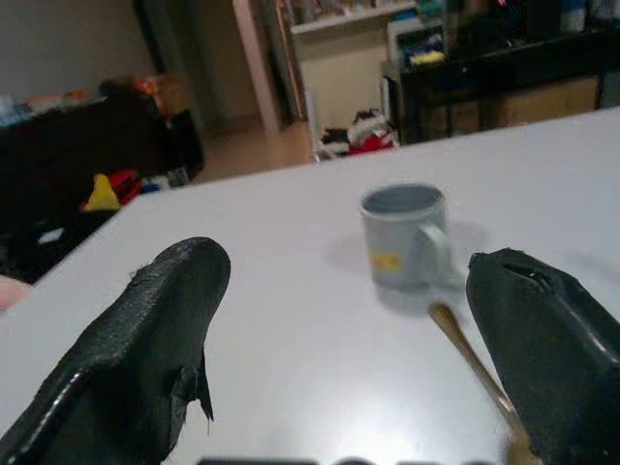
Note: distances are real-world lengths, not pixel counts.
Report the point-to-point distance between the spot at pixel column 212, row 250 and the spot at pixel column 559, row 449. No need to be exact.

79 mm

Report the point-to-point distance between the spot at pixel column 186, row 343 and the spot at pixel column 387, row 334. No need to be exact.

282 mm

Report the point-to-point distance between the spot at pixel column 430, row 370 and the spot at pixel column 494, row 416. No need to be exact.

52 mm

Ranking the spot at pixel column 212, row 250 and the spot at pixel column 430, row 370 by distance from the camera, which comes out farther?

the spot at pixel column 430, row 370

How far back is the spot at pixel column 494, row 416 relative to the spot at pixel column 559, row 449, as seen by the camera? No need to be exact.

186 mm

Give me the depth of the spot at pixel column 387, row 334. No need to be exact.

335 mm

